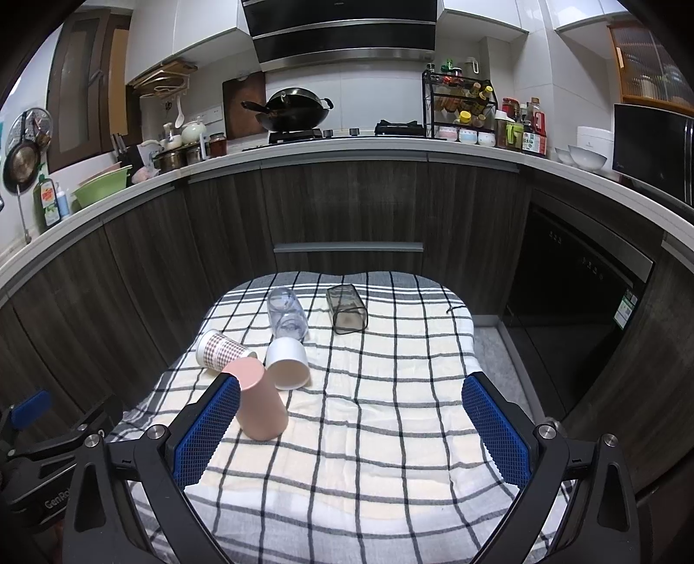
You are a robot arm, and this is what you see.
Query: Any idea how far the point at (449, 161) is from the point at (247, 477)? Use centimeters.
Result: roughly 98.2 cm
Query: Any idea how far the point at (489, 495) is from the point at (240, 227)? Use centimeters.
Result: roughly 111.3 cm
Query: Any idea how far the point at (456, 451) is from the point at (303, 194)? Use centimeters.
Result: roughly 89.3 cm
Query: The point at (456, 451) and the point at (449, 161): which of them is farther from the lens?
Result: the point at (449, 161)
